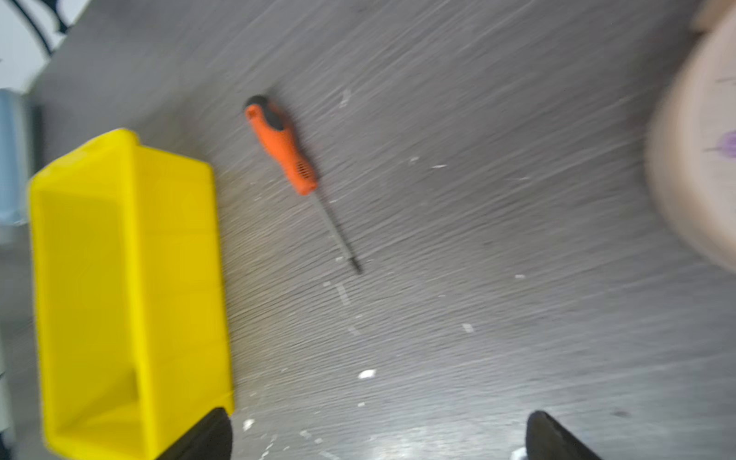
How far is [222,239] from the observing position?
0.304m

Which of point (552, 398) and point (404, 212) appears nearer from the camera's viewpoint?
point (552, 398)

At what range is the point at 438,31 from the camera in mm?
203

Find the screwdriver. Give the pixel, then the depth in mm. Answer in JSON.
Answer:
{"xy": [290, 154], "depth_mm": 243}

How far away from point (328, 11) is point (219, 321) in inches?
10.17

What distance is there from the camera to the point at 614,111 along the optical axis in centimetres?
15.6

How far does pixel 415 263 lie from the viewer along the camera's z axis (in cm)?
20.7

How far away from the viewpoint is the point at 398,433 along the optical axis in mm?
210

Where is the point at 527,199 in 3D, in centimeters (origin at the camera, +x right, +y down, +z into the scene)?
(9.1, -1.6, 17.4)

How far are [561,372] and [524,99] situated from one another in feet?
0.475

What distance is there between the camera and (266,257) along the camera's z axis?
27.6 cm

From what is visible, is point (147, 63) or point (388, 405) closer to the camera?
point (388, 405)

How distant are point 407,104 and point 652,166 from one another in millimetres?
139

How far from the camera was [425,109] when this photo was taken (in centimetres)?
20.7

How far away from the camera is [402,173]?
0.214m

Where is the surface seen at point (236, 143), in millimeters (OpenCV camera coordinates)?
(-122, -74, 298)

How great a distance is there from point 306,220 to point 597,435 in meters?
0.226

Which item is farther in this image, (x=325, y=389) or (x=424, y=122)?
(x=325, y=389)
